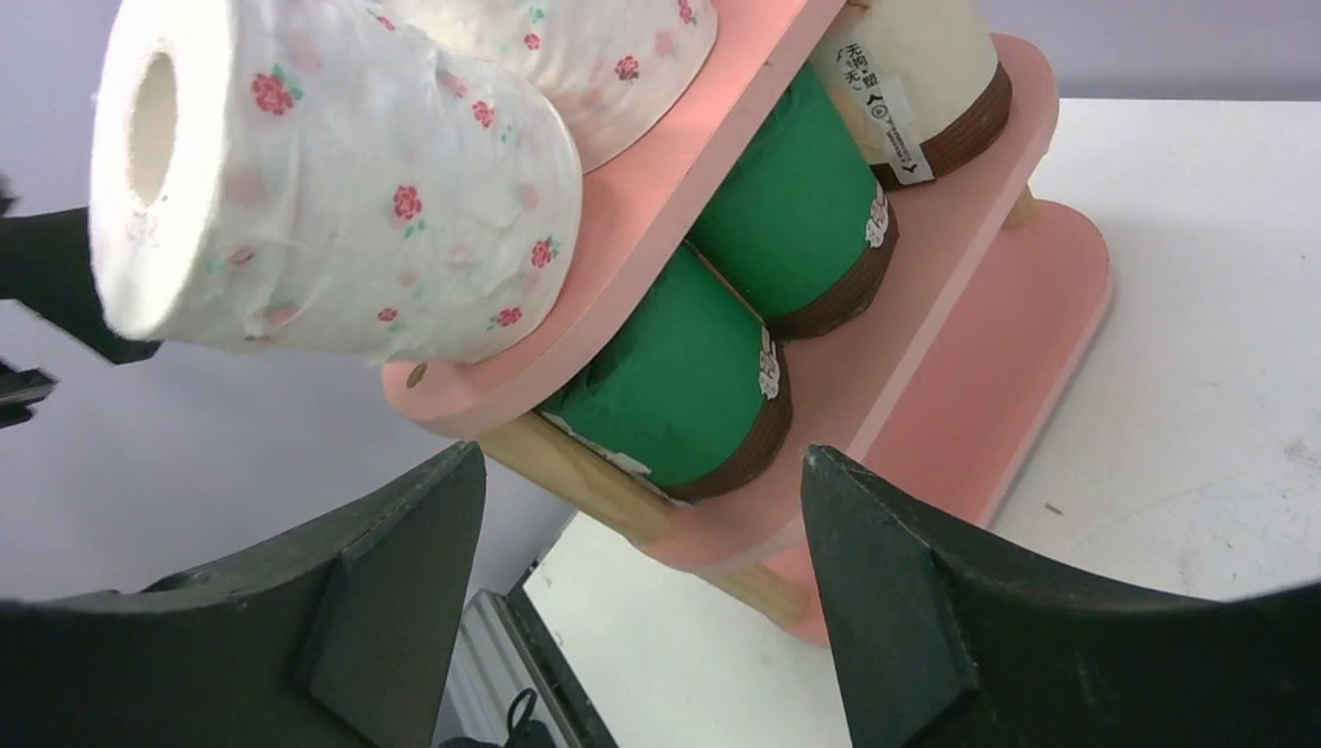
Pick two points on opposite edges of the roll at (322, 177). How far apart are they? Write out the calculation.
Actual size ≈ 15.1 cm
Opposite edges: (92, 161), (581, 195)
Size in the image = √((581 - 92)² + (195 - 161)²) = 490 px
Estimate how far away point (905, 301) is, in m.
0.36
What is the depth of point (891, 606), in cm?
9.5
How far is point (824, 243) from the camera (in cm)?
34.8
